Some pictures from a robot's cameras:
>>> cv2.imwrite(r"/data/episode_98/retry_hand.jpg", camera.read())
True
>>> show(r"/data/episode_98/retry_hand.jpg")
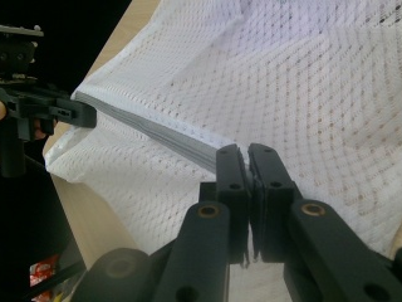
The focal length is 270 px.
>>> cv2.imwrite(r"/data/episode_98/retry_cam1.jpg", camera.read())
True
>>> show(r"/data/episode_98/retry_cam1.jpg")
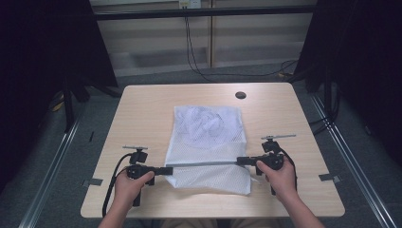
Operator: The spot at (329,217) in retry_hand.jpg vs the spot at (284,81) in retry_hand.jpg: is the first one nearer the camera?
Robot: Yes
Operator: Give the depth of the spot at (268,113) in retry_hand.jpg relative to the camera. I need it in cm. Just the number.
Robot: 17.3
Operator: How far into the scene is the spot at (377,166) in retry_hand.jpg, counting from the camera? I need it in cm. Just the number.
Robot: 12.2
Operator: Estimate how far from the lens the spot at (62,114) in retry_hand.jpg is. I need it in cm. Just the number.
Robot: 26.2
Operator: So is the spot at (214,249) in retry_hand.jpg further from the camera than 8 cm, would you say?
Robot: No
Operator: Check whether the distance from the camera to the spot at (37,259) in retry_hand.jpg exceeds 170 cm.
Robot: No
